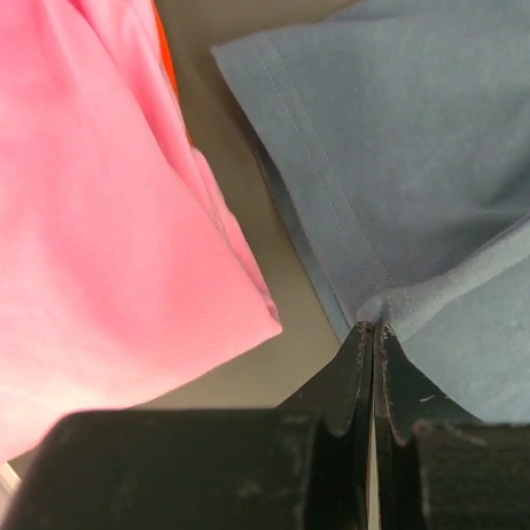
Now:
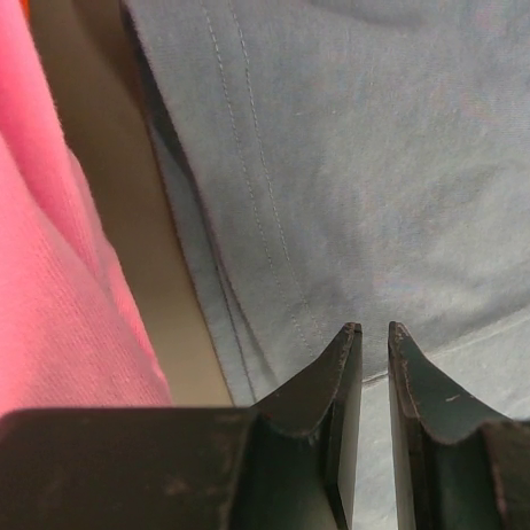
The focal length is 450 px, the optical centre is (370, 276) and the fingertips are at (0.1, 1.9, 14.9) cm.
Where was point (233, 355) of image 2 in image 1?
[330, 298]
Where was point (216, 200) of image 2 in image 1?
[294, 183]
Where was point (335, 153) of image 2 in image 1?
[371, 126]
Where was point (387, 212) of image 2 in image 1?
[433, 168]
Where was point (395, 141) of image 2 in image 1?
[415, 102]
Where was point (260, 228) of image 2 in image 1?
[329, 200]
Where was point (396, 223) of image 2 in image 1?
[445, 176]
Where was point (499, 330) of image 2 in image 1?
out of view
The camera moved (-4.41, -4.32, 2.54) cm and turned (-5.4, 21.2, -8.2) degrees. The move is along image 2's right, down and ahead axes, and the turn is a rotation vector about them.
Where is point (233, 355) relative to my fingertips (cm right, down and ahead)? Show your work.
Same point in image 1: (330, 298)
Lens distortion: small
Corrected for the turn = (330, 298) rotated by (5.4, -21.2, 8.2) degrees = (148, 236)
Disparity in y = 236 - 355 = -119 px
Pixels from centre = 236 - 276 = -40 px
Depth = (focal length * move down - pixels from centre * move ahead) / disparity = (450 * (-4.32) - (-40) * 2.54) / (-119) = (-1944 - (-101.6)) / (-119) = -1842.4 / (-119) = 15.5 cm
Right of the camera = (x - centre x) * depth / focal length = (233 - 370) * 15.5 / 450 = -4.7 cm
Down from the camera = (y - centre y) * depth / focal length = (355 - 276) * 15.5 / 450 = 2.7 cm
Offset = (right, down, depth) - fingertips = (-4.7, 2.7, 15.5) - (0.1, 1.9, 14.9) = (-4.8, 0.8, 0.6) cm
If I closed now, would that point be between the fingertips? maybe
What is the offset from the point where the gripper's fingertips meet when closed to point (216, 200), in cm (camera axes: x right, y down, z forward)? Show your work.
Same point in image 1: (294, 183)
Lens distortion: small
Corrected for the turn = (294, 183) rotated by (5.4, -21.2, 8.2) degrees = (118, 95)
Disparity in y = 95 - 200 = -105 px
Pixels from centre = 95 - 276 = -181 px
Depth = (focal length * move down - pixels from centre * move ahead) / disparity = (450 * (-4.32) - (-181) * 2.54) / (-105) = (-1944 - (-459.74)) / (-105) = -1484.26 / (-105) = 14.1 cm
Right of the camera = (x - centre x) * depth / focal length = (216 - 370) * 14.1 / 450 = -4.8 cm
Down from the camera = (y - centre y) * depth / focal length = (200 - 276) * 14.1 / 450 = -2.4 cm
Offset = (right, down, depth) - fingertips = (-4.8, -2.4, 14.1) - (0.1, 1.9, 14.9) = (-4.9, -4.3, -0.8) cm
If I closed now, would that point be between the fingertips? no
